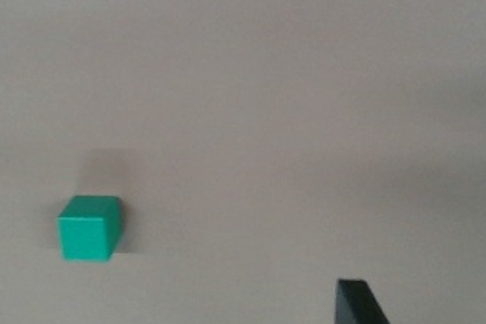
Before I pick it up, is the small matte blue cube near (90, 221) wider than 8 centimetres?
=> no
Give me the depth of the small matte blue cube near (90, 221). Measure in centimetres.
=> It's 58.5 centimetres away.
